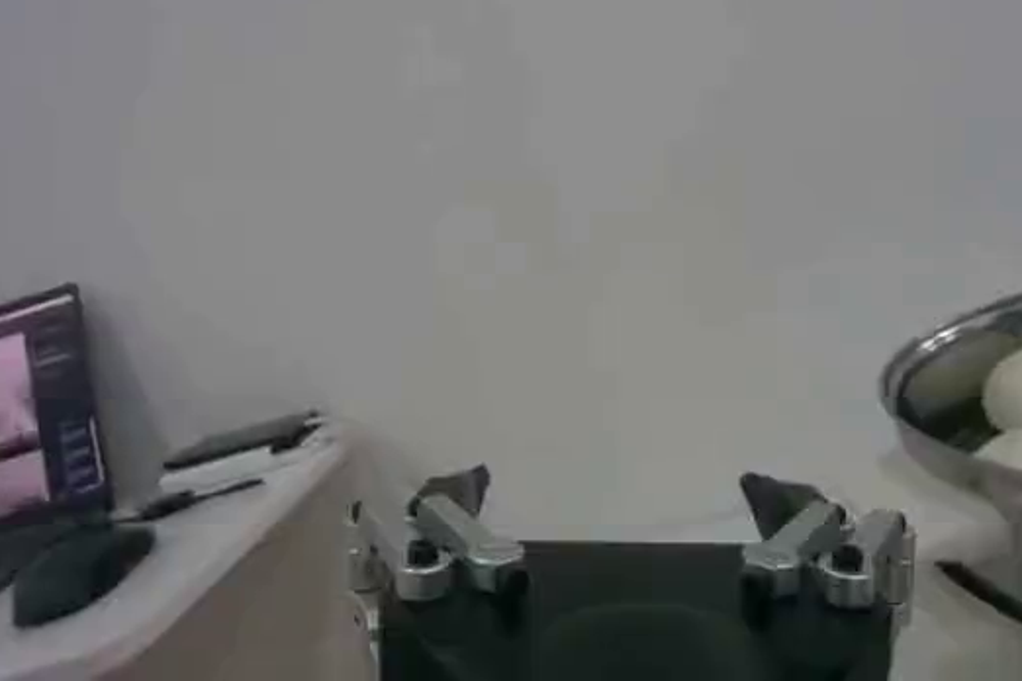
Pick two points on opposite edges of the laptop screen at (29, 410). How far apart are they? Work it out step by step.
Physical span ≈ 23.1 cm
Edge pixels: (19, 300), (38, 509)
Apparent span = √((38 − 19)² + (509 − 300)²) = 210 px
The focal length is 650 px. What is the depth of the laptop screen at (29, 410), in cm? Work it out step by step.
Depth = focal length × physical span ÷ apparent span = 650 × 23.1 ÷ 210 = 71.5 cm
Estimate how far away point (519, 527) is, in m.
0.74
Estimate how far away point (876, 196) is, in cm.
63.9
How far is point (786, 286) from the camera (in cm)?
66.8
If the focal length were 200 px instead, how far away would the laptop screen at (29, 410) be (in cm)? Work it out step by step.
Depth = focal length × physical span ÷ apparent span = 200 × 23.1 ÷ 210 = 22.0 cm
